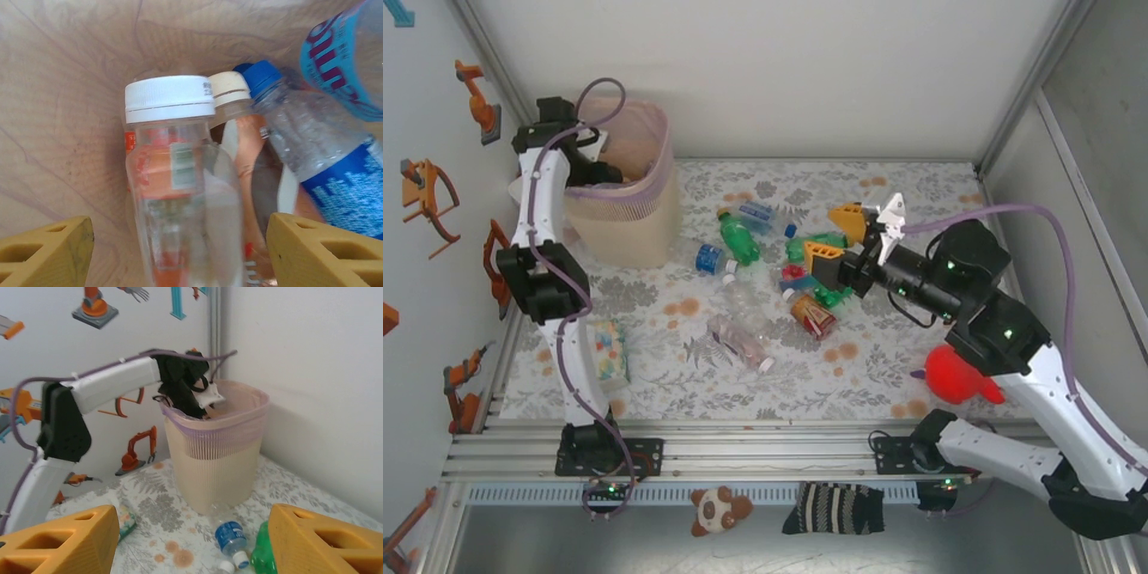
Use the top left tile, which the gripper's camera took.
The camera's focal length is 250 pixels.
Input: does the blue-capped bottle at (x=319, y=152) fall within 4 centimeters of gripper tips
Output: No
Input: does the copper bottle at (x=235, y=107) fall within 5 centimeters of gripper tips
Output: No
